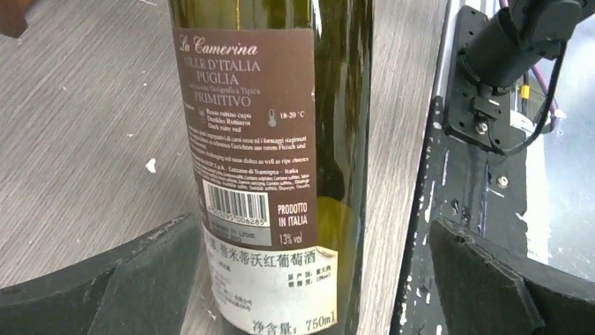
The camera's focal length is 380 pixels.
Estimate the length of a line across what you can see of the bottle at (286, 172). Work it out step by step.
True size ≈ 6.8 cm
Edges: (195, 172), (366, 172)
Apparent size = 366 - 195 = 171 px
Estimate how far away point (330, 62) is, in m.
0.127
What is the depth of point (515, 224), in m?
0.332
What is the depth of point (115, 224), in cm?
23.2
